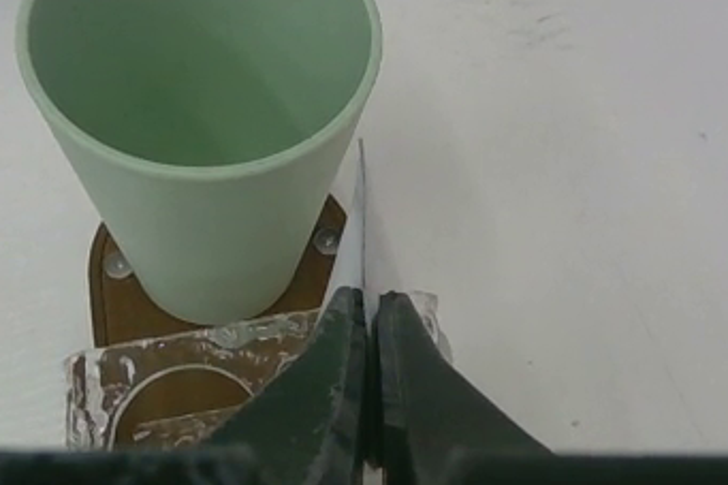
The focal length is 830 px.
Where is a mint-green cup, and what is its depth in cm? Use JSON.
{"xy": [201, 37], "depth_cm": 25.8}
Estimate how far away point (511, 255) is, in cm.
36.2
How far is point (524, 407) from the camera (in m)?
0.329
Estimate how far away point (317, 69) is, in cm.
24.8
